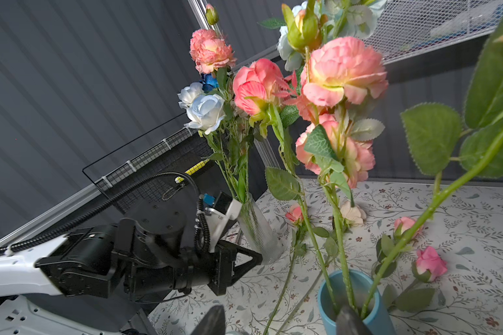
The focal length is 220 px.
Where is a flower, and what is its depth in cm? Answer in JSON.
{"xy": [206, 113], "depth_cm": 39.9}
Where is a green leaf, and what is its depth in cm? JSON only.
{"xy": [432, 122], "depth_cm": 12.0}
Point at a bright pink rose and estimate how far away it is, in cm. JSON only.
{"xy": [346, 71], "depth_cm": 16.8}
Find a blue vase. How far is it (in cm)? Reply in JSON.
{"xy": [377, 321], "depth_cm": 23.2}
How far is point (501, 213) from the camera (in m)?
0.481
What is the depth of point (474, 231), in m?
0.475
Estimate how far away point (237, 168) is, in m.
0.531
